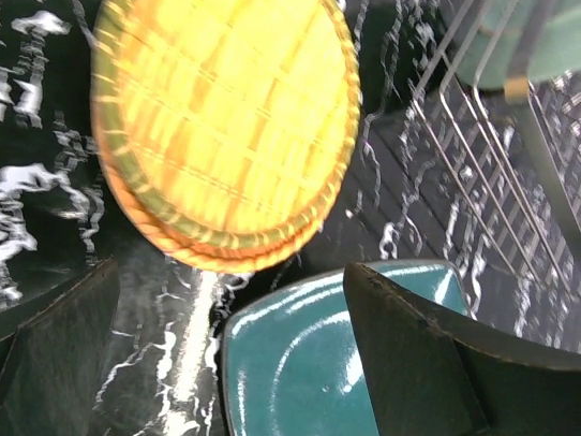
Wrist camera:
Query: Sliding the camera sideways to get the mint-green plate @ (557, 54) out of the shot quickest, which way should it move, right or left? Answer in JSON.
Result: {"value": "left"}
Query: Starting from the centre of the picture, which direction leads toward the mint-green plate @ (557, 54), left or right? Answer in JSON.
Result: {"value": "right"}
